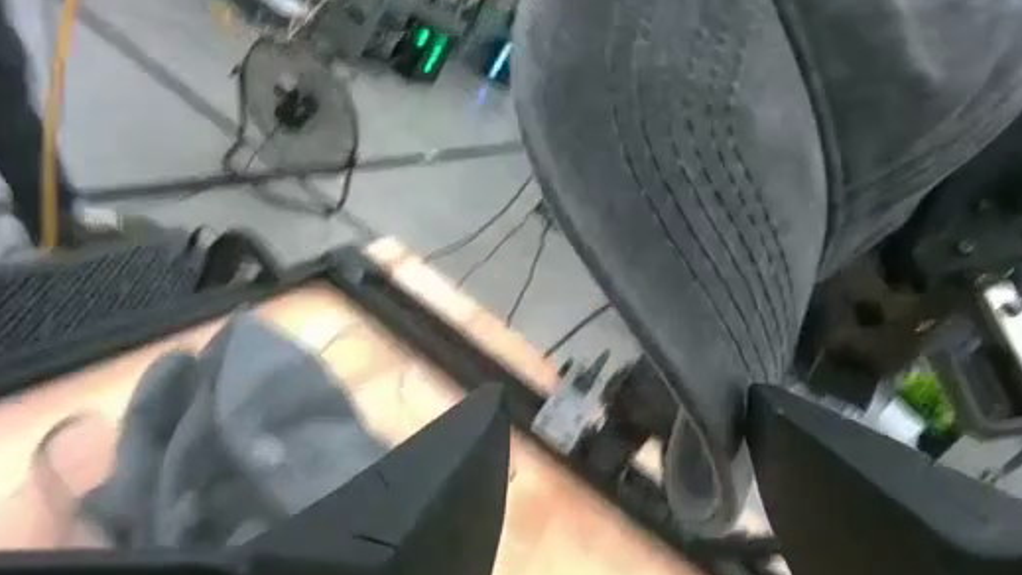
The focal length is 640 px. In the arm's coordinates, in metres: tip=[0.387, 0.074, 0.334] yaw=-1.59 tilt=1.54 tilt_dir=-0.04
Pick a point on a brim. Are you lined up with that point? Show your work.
Brim: at (717, 227)
Spot straight below the gripper: (621, 402)
Offset right in the picture ~ -0.001 m
Offset up in the picture ~ 0.011 m
Picture right, in the arm's axes = (cos(yaw), sin(yaw)) = (cos(-1.59), sin(-1.59)) = (-0.019, -1.000)
Picture up, in the arm's axes = (-sin(yaw), cos(yaw)) = (1.000, -0.019)
Move = offset right * picture right + offset up * picture up = -0.001 * (-0.019, -1.000) + 0.011 * (1.000, -0.019) = (0.011, 0.001) m
Target = tip + move = (0.387, 0.074) + (0.011, 0.001) = (0.398, 0.075) m
Distance to move = sqrt(0.011**2 + 0.001**2) = 0.011 m
Lined up (within 0.02 m)? 0.011 < 0.02, so yes
